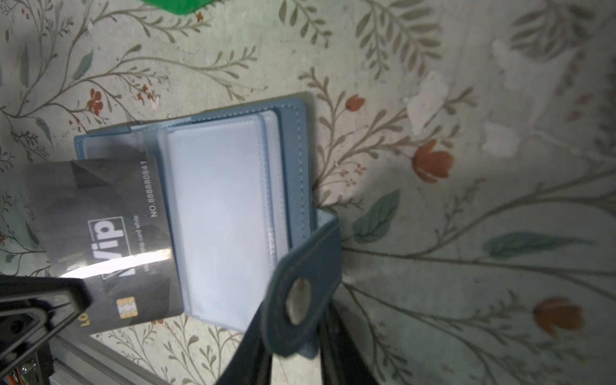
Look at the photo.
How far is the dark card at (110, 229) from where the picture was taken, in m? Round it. ~0.11 meters
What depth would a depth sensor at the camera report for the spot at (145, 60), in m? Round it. ~0.11 meters
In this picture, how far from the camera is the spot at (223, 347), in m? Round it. ~0.12 meters
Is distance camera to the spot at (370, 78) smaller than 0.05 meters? no
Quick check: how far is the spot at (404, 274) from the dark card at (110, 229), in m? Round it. ~0.14 meters
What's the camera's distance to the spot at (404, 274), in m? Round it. ~0.08 meters
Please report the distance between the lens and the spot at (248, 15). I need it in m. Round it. ~0.09 meters
